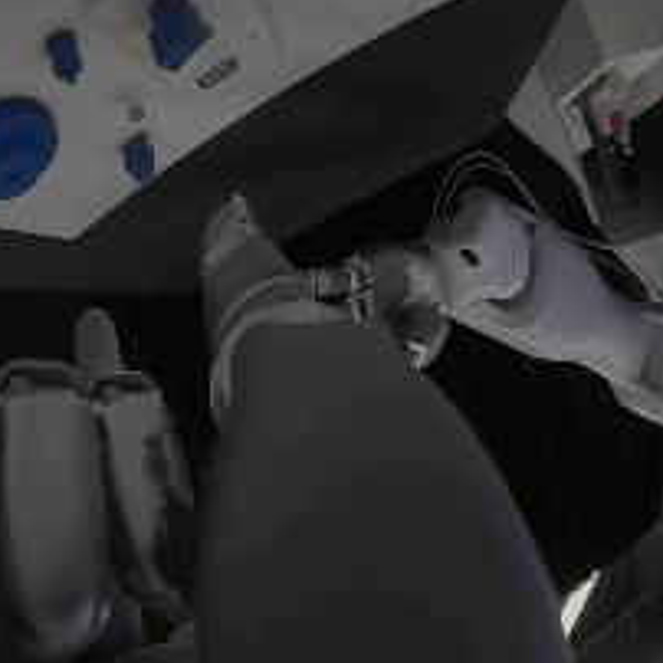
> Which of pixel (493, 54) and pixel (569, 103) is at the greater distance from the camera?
pixel (569, 103)
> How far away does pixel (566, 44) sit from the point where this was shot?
approx. 137cm
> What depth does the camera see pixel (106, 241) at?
approx. 41cm
